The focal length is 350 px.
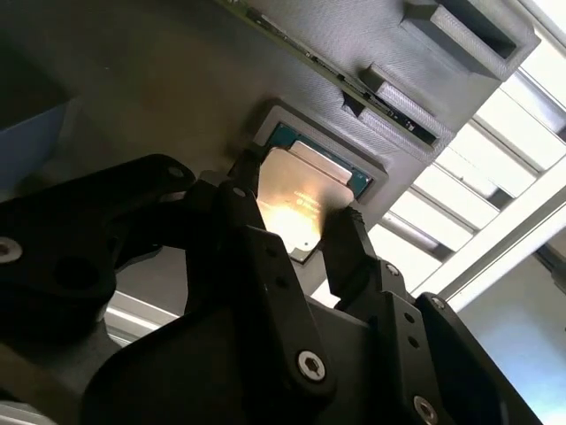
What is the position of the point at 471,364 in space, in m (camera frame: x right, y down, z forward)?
(0.050, 0.040, 0.091)

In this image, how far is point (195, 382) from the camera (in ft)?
0.198

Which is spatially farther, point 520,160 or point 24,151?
point 520,160

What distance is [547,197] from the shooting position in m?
0.176

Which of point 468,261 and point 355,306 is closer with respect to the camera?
point 355,306

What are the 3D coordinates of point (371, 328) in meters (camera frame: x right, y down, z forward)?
(0.024, 0.031, 0.092)

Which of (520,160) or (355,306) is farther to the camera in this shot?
(520,160)

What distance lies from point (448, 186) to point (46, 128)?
6.99 inches

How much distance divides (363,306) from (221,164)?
0.284 ft

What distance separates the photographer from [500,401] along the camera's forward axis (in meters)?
0.081

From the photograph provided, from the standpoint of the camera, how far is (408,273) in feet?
0.654

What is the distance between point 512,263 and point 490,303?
0.316m

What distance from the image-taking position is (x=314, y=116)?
145 millimetres

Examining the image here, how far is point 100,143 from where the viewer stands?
0.149 m

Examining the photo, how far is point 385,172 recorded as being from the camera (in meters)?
0.150

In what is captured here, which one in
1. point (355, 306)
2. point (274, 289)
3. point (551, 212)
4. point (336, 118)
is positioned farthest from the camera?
point (551, 212)

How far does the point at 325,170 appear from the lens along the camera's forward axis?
144 millimetres

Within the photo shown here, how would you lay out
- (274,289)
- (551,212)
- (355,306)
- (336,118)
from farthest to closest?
(551,212), (336,118), (355,306), (274,289)

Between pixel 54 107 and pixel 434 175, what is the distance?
0.165 m

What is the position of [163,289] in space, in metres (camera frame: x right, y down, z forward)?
(-0.066, 0.043, 0.193)

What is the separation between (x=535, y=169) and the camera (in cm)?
16.8

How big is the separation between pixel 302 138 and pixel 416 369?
9.3 centimetres

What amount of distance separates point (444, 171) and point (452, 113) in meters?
0.032
